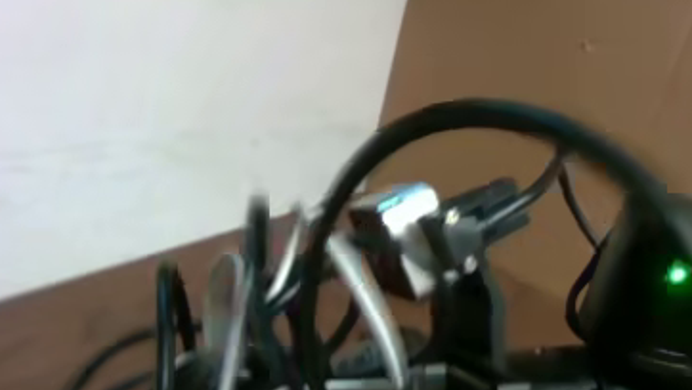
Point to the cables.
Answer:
(194,385)

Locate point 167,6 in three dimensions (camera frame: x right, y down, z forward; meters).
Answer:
(-0.178, -0.190, 0.670)

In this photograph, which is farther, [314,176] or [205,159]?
[314,176]

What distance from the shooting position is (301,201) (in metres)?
0.99

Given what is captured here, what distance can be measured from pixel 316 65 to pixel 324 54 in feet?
0.07

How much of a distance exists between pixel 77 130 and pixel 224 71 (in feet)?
0.61

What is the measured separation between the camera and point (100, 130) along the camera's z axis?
0.67 metres

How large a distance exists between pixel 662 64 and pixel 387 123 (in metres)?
0.45

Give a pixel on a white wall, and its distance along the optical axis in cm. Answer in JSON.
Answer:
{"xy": [41, 117], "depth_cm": 61.9}

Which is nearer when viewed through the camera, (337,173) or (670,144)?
(670,144)

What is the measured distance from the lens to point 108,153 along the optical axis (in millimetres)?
691

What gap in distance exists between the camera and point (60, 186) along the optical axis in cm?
66.3

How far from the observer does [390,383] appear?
0.693 ft

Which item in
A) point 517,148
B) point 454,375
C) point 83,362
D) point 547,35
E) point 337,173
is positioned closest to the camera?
point 454,375

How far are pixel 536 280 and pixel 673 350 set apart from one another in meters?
0.74

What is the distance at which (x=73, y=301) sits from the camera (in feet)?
2.25

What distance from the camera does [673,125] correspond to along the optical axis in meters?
0.75

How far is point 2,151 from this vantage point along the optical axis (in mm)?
605

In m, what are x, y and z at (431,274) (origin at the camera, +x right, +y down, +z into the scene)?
(0.032, 0.029, 0.226)
